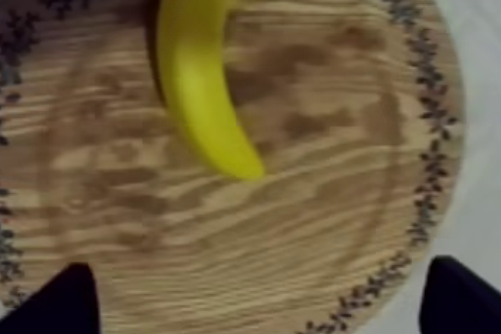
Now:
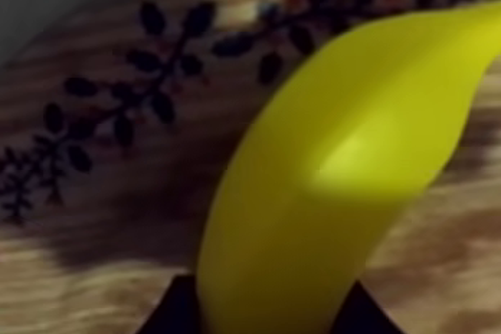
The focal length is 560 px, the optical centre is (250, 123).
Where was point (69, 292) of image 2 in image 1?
[75, 71]
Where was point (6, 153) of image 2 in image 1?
out of view
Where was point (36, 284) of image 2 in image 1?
[58, 63]
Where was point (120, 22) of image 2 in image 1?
out of view
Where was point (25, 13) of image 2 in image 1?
out of view
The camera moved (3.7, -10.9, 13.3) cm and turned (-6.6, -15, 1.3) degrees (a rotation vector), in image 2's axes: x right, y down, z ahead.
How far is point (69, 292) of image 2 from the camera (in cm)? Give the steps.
Match in image 1: (75, 71)
Lens distortion: too large to triangulate
Depth by eye ≈ 15.3 cm
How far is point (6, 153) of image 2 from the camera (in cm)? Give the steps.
Match in image 1: out of view, so can't triangulate
Depth by eye ≈ 13.2 cm
